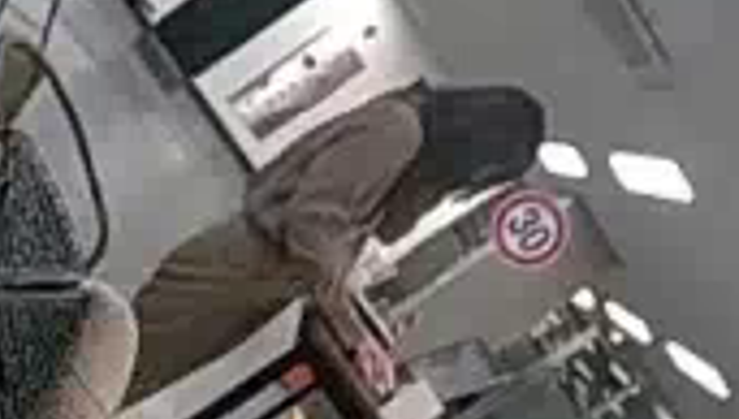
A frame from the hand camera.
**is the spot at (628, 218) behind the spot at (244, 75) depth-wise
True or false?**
False.

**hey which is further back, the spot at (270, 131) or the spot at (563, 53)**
spot at (270, 131)

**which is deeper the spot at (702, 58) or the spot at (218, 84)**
spot at (218, 84)

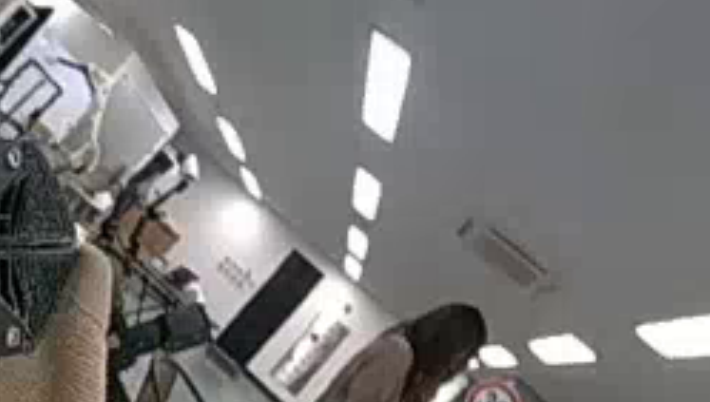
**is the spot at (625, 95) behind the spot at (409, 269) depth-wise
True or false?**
False.

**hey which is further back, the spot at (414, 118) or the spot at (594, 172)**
spot at (414, 118)

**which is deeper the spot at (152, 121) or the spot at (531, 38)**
spot at (152, 121)

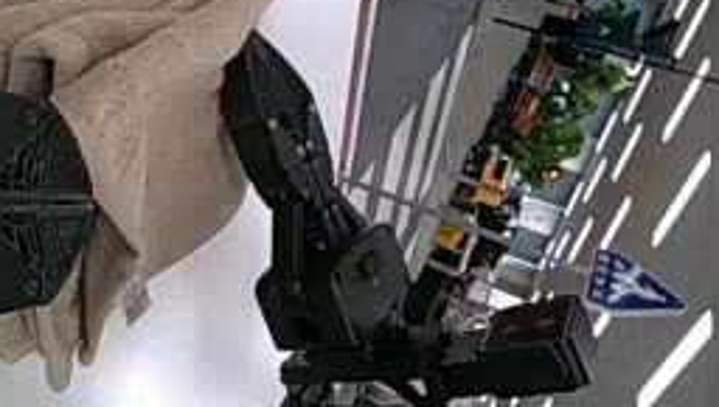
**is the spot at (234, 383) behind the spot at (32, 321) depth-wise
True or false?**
True.

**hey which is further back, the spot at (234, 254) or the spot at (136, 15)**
spot at (234, 254)

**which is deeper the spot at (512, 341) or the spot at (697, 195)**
spot at (697, 195)

